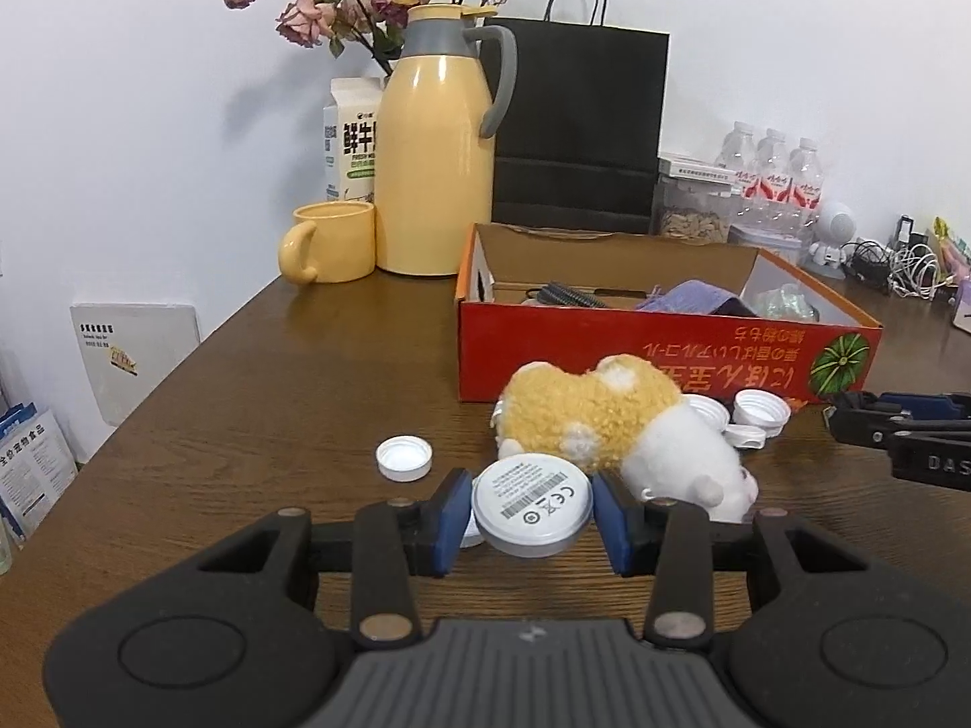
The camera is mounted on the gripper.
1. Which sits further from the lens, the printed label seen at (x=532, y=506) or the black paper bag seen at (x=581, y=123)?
The black paper bag.
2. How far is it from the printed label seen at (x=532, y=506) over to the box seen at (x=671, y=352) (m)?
Around 0.202 meters.
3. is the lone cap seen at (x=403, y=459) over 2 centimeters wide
Yep.
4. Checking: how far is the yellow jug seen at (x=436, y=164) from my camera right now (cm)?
Around 49.8 centimeters.
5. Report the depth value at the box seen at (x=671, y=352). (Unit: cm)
Around 31.9 centimeters.
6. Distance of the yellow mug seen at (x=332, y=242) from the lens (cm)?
Around 50.1 centimeters.
